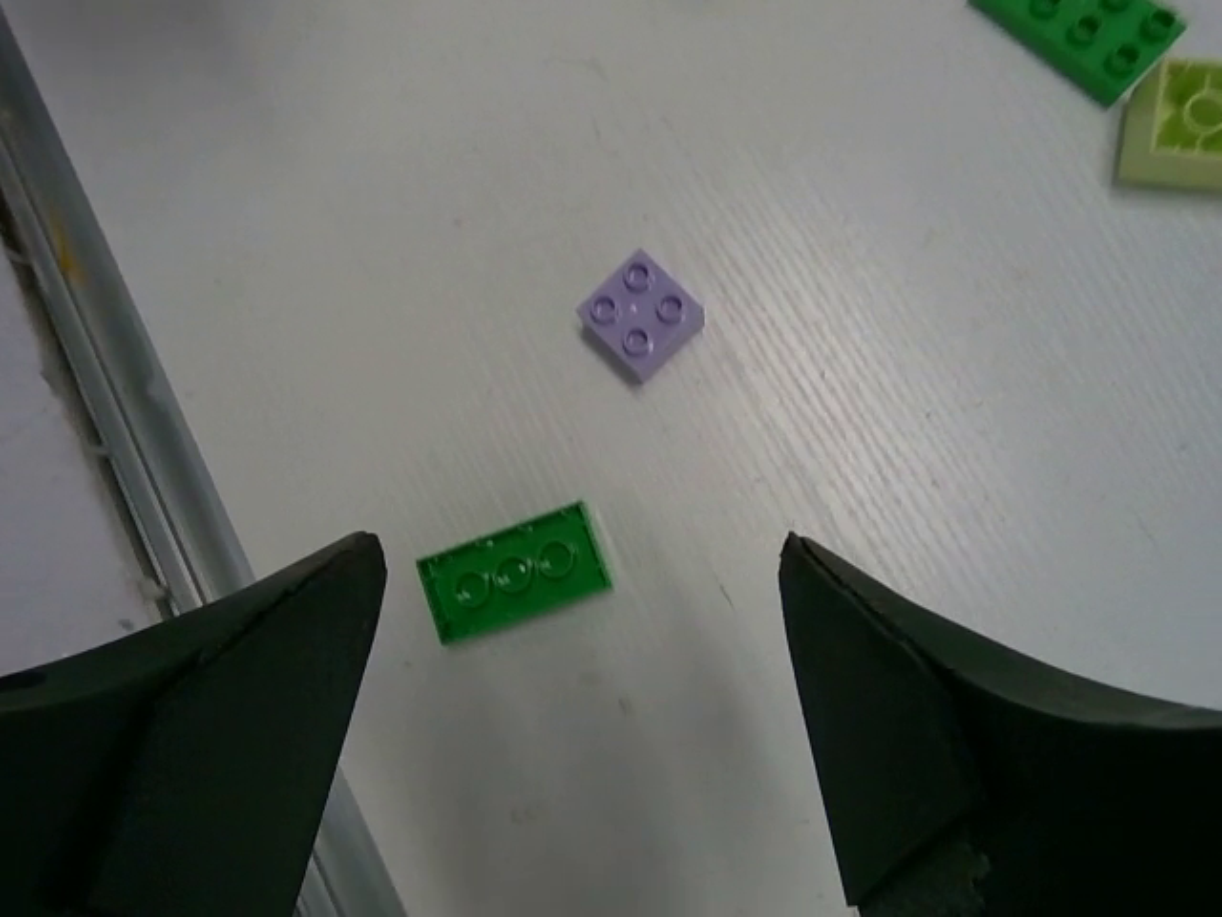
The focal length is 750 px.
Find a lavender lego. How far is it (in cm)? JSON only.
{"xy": [642, 316], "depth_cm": 25.4}
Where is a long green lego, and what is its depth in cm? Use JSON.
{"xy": [516, 570], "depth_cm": 26.6}
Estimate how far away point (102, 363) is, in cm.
30.8
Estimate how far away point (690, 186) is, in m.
0.28
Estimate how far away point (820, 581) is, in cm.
12.3
